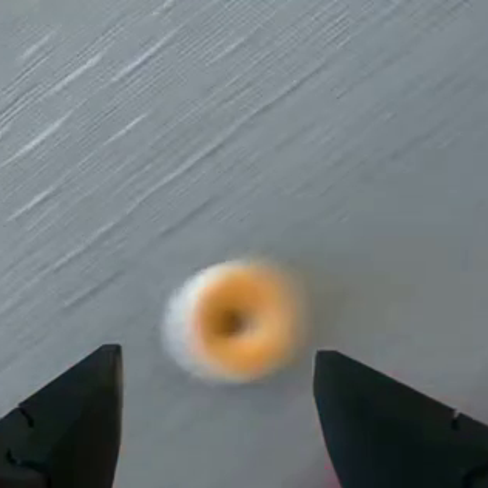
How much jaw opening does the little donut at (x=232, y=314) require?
6.5 centimeters
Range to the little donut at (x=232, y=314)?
23.6 centimeters
